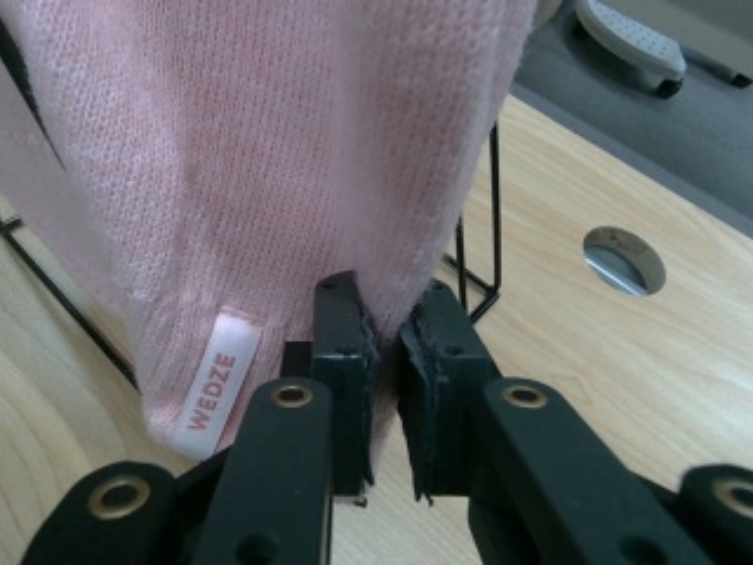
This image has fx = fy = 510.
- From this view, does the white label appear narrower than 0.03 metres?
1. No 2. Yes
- 2
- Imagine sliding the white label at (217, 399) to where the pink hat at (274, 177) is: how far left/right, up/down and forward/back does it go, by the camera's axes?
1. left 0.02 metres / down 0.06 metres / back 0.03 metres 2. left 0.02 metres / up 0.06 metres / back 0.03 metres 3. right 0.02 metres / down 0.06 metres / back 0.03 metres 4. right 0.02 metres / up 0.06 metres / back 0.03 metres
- 4
